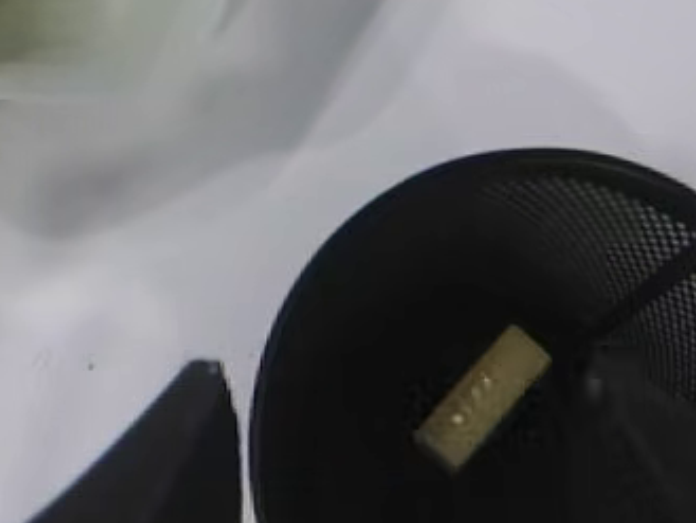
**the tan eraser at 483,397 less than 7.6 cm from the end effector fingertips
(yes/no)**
no

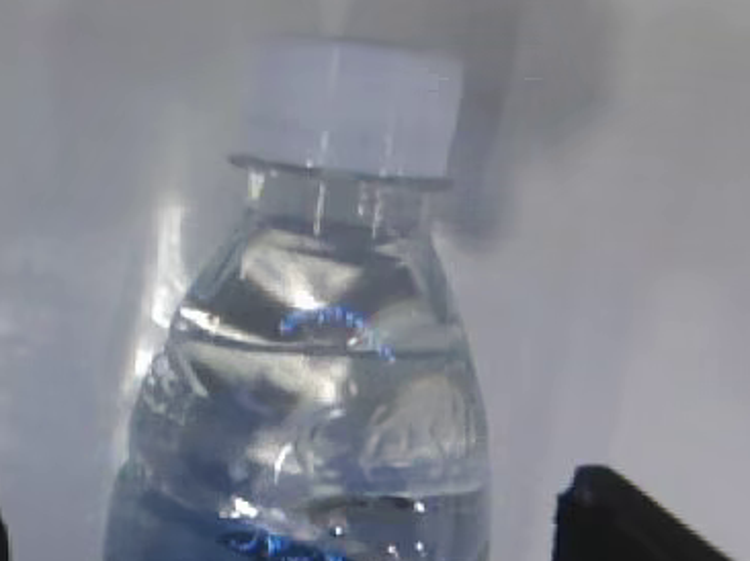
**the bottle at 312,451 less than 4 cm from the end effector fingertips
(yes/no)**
yes

